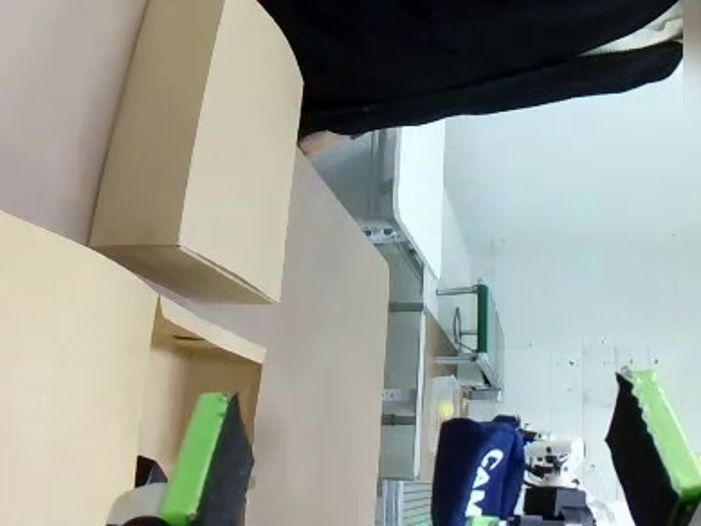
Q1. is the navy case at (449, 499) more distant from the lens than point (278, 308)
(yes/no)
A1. no

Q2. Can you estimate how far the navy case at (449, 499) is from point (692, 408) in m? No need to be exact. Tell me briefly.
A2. Going straight from point (692, 408) to the navy case at (449, 499) covers 3.3 meters.

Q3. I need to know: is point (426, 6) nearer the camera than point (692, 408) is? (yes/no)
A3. yes

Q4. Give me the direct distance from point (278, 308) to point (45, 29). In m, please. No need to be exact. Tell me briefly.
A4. Between point (278, 308) and point (45, 29), the distance is 0.5 meters.

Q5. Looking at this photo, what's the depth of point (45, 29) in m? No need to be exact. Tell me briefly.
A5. The camera sees point (45, 29) at a depth of 0.4 meters.

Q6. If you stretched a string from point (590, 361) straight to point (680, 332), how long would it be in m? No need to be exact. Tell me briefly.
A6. The straight-line distance between point (590, 361) and point (680, 332) is 0.6 meters.

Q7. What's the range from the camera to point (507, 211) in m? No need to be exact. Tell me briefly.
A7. Point (507, 211) sits 3.7 meters from the camera.

